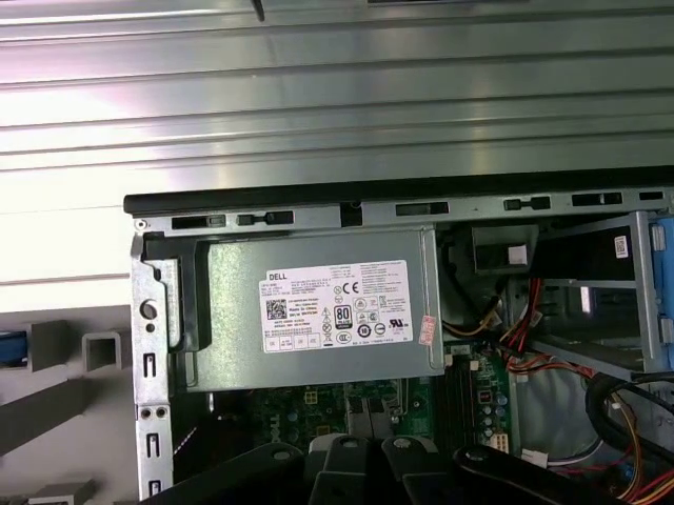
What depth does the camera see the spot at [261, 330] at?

21.4cm

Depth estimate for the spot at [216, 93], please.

38.1cm

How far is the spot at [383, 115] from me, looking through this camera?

38.4cm

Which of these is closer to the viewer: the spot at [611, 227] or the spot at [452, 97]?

the spot at [611, 227]

